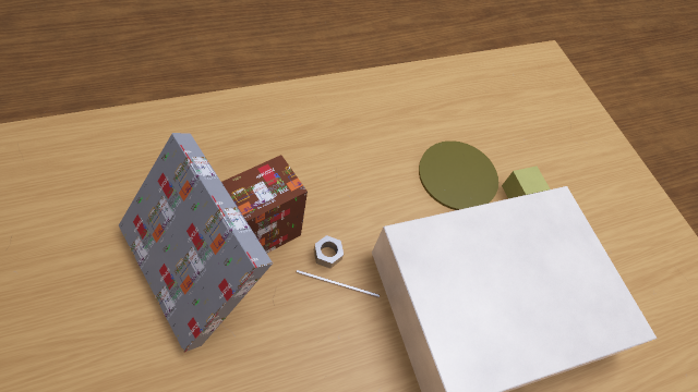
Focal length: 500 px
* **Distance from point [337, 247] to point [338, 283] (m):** 0.034
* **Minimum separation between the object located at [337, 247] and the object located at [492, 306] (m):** 0.031
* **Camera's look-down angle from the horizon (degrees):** 58
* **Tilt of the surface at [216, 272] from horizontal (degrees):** 55
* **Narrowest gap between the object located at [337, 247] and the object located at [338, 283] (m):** 0.012
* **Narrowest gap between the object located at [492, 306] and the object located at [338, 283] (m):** 0.007
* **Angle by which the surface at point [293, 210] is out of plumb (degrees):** 0
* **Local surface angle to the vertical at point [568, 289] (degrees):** 90
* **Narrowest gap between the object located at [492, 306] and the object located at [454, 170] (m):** 0.020
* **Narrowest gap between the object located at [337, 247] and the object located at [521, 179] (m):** 0.203
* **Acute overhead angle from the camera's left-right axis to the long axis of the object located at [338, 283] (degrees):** 15
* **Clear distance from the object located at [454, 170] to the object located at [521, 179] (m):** 0.005
